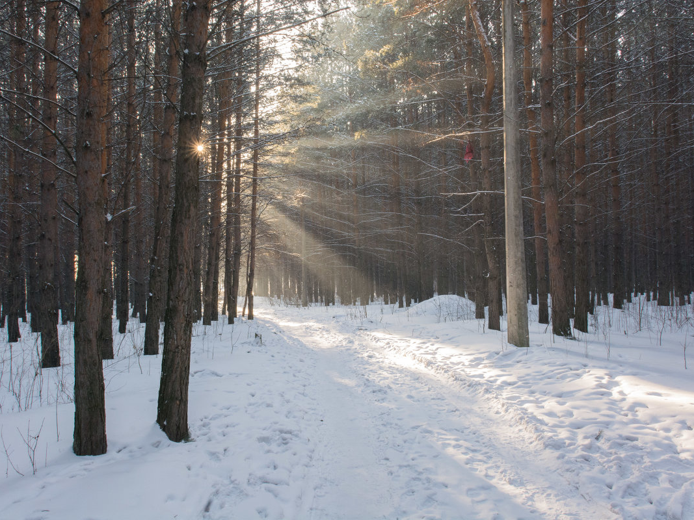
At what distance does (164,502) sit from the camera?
281cm

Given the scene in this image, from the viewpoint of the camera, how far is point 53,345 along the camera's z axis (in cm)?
682

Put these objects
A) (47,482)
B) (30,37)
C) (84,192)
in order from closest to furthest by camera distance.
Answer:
(47,482) < (84,192) < (30,37)

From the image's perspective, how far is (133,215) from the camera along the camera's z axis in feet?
36.5

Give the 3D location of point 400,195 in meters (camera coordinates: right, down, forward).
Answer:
(3.22, -3.90, 22.15)

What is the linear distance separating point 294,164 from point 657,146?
17691 millimetres

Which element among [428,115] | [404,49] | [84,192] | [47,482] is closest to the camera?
[47,482]

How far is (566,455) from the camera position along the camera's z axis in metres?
3.61

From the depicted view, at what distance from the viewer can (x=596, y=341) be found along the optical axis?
8.35 metres

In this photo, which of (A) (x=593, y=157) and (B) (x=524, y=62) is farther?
(A) (x=593, y=157)

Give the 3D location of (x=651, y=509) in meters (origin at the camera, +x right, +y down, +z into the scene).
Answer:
(2.29, 1.88, 2.80)

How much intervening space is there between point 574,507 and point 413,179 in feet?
59.5

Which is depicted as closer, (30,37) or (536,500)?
(536,500)

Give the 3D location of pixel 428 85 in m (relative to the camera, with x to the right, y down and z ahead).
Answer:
(2.78, -6.01, 12.56)

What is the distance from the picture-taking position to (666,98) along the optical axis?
16573 mm

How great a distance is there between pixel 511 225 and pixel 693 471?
5.21 metres

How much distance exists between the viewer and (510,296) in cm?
761

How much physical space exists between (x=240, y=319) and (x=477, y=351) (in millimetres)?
12052

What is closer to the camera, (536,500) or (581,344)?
(536,500)

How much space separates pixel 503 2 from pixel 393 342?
856cm

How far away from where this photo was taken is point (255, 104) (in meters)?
14.3

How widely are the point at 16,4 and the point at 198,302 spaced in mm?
10378

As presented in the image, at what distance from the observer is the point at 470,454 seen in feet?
12.6
